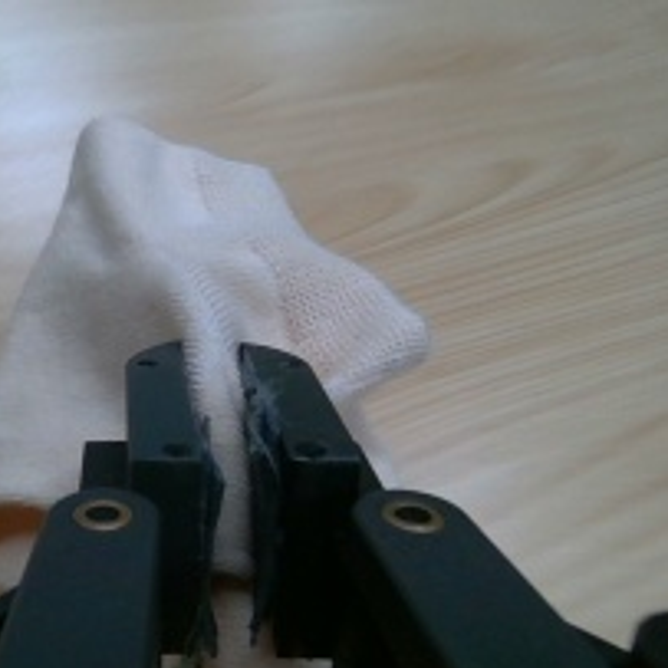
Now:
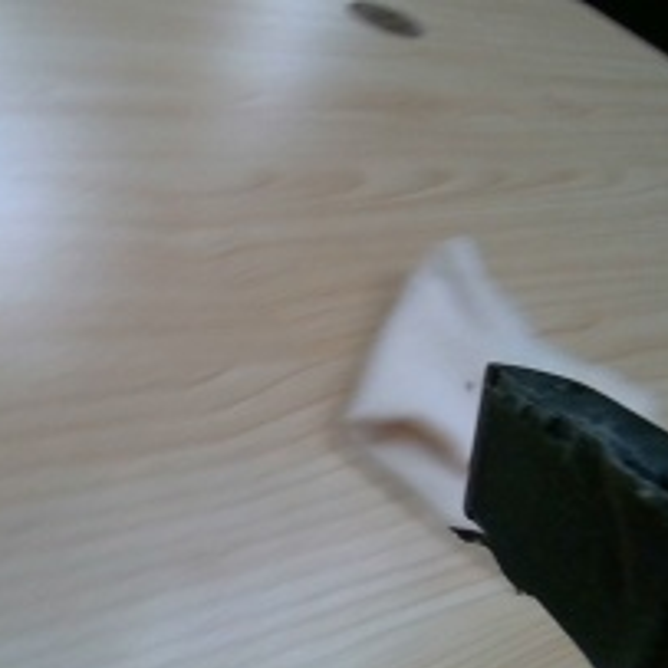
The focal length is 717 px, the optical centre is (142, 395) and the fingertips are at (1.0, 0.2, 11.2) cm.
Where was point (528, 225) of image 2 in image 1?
[640, 230]
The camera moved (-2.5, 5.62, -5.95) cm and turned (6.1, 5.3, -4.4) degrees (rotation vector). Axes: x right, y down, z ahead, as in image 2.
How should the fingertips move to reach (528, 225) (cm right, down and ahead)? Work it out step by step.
Match in image 1: (640, 230)
Lens distortion: small
Corrected for the turn = (640, 230) rotated by (-6.1, -5.3, 4.4) degrees = (548, 349)
Parallax in y = 349 - 225 = 124 px
Pixels from centre = 349 - 395 = -46 px
Depth = (focal length × move down - pixels from centre × move ahead) / parallax = (717 × 5.62 - (-46) × (-5.95)) / 124 = (4029.54 - 273.7) / 124 = 3755.84 / 124 = 30.3 cm
Right of the camera ≈ 16.5 cm
Down from the camera ≈ -7.3 cm
From the fingertips = (right, down, depth) - fingertips = (16.5, -7.3, 30.3) - (1.0, 0.2, 11.2) = (15.5, -7.5, 19.1) cm
Would closing now pinch that exact spot? no
